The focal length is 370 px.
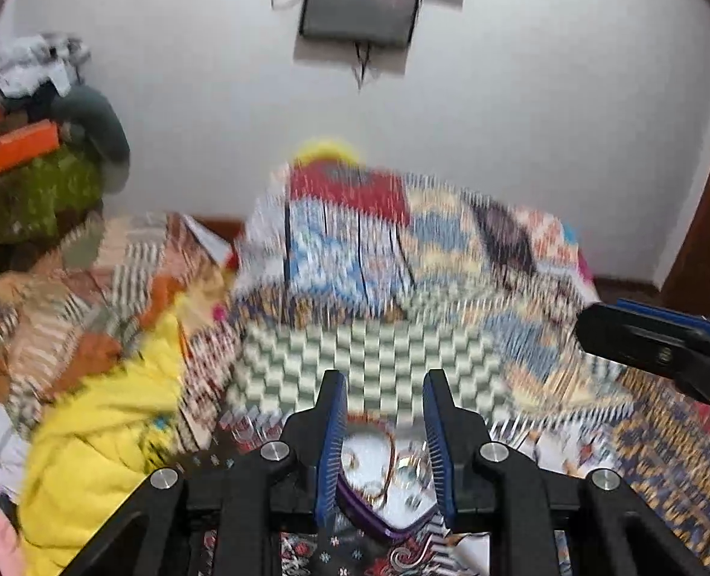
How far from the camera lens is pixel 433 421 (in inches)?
3.81

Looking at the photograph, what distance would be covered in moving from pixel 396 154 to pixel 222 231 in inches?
32.50

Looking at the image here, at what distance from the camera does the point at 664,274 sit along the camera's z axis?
5.697 feet

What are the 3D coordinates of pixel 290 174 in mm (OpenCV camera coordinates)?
(-133, -232, 727)

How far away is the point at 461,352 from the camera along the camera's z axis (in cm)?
35.0

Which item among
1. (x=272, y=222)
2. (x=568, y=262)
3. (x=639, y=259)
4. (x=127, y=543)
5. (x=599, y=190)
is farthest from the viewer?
(x=639, y=259)

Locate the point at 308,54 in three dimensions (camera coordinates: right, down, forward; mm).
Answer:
(-186, -853, 1164)

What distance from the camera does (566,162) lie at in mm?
1434

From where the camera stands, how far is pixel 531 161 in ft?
4.708

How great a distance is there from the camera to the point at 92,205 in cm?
128.0

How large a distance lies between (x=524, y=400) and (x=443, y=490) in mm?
287

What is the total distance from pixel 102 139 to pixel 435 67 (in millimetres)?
1317

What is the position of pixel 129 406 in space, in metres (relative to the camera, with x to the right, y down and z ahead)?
(-0.236, 0.121, 0.319)

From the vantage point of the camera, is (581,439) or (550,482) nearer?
(550,482)

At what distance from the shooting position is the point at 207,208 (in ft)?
4.860

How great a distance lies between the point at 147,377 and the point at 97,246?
0.630m

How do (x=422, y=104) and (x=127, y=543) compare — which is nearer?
(x=127, y=543)

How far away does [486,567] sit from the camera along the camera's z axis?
19.5 centimetres

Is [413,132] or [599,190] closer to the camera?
[413,132]

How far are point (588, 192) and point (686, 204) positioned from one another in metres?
0.836

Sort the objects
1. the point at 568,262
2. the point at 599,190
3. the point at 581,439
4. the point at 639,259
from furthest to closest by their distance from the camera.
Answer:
the point at 639,259 > the point at 599,190 > the point at 568,262 > the point at 581,439

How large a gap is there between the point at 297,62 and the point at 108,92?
2.654ft

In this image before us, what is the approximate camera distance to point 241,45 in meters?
1.115
